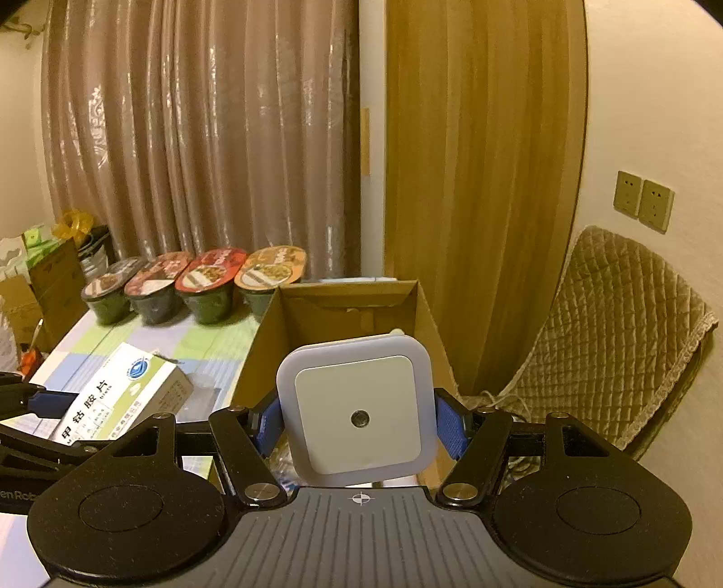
depth separation the night light at 357,407 to pixel 368,187: 36.7 inches
pixel 316,164 depth value: 54.9 inches
depth separation pixel 422,549 to pixel 358,243: 61.6 inches
depth order pixel 542,283 vs pixel 551,101 - farther: Pixel 542,283
pixel 410,461 z-depth: 4.7 inches
pixel 542,283 distance from the night light at 357,407: 34.3 inches
